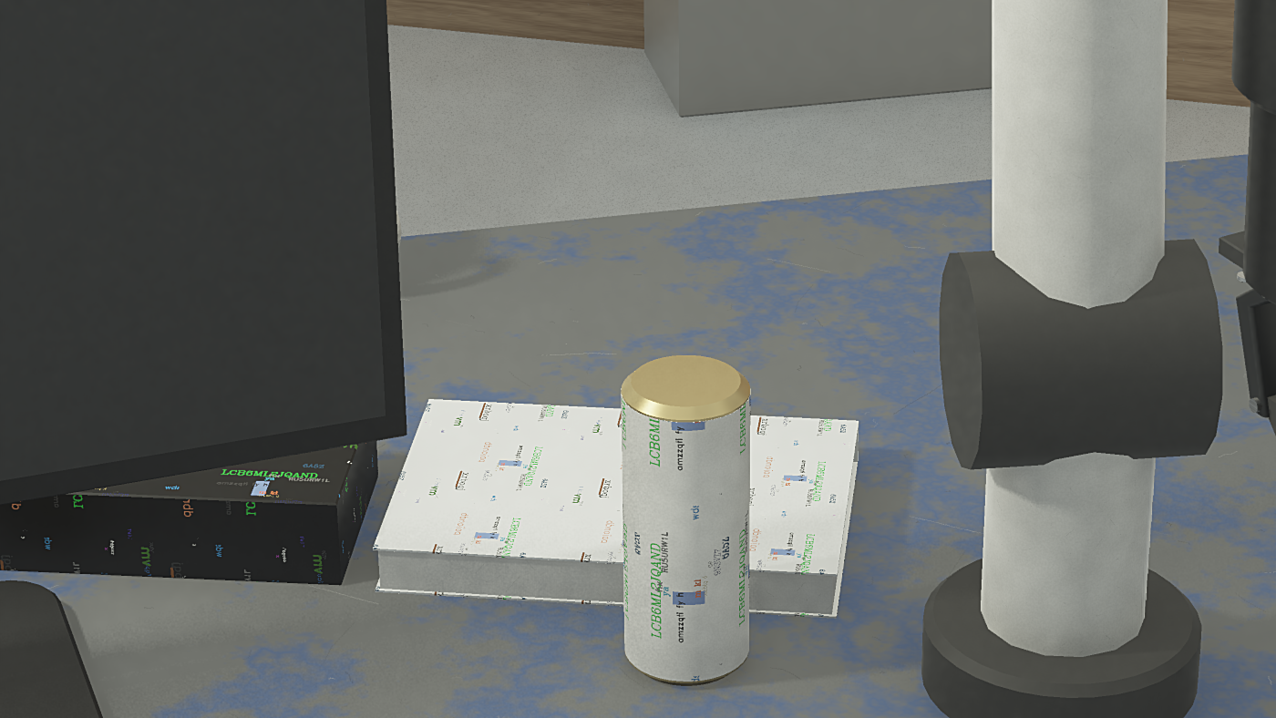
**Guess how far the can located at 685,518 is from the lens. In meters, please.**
1.39 metres

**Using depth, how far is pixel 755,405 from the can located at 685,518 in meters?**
0.27 metres

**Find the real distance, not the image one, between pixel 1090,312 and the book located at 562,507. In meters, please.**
0.30 metres

